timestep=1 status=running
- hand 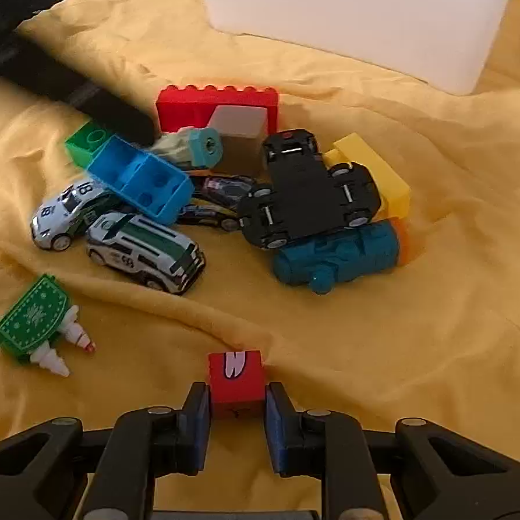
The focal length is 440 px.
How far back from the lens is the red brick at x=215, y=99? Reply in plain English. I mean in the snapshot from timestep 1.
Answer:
The range from the camera to the red brick at x=215, y=99 is 238 millimeters.
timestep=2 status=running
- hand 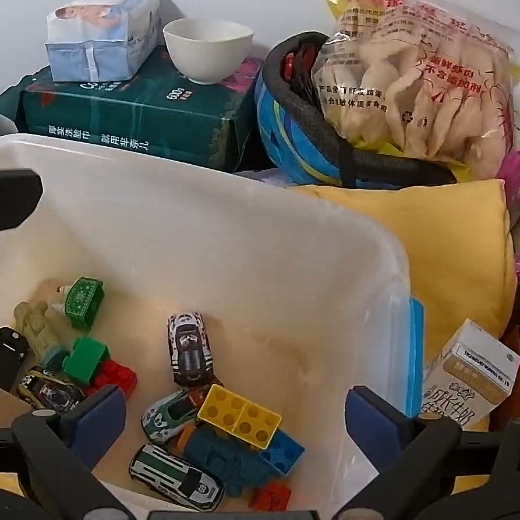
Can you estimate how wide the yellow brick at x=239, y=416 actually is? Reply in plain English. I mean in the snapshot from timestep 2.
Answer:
The physical width of the yellow brick at x=239, y=416 comes out to 25 millimeters.
